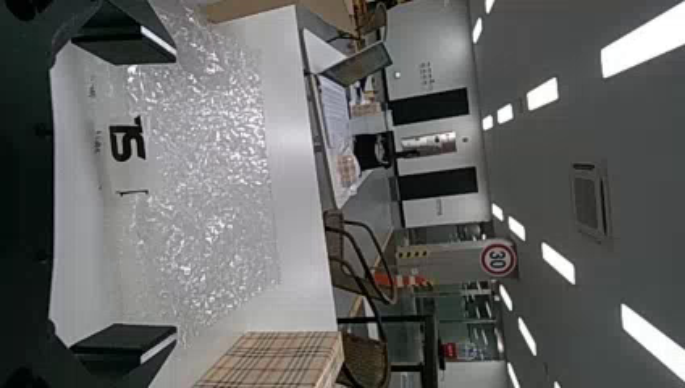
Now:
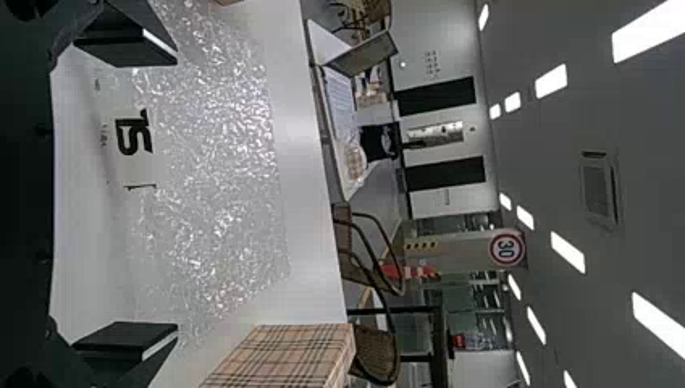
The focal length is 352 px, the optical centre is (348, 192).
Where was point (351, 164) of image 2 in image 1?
[344, 172]
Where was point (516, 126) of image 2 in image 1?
[508, 138]
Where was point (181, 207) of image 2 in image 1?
[173, 213]
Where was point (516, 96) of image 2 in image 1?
[508, 108]
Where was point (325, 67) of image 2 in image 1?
[320, 75]
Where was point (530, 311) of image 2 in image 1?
[522, 322]
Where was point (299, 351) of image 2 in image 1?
[287, 359]
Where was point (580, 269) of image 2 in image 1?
[571, 280]
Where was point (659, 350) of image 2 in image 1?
[647, 361]
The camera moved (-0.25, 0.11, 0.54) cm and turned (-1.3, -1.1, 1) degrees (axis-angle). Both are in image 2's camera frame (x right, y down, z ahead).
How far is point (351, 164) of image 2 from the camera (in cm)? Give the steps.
In image 1: (344, 172)
Lens distortion: small
With the camera's turn undone = (344, 172) rotated by (1.3, 1.1, -1) degrees = (350, 164)
Parallax in x = 350 - 351 = -1 px, too small to triangulate
Depth ≈ 123.8 cm
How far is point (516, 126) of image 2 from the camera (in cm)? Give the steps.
In image 1: (508, 138)
Lens distortion: small
With the camera's turn undone = (508, 138) rotated by (1.3, 1.1, -1) degrees = (516, 126)
Parallax in x = 516 - 516 = 0 px, too small to triangulate
Depth ≈ 706.5 cm
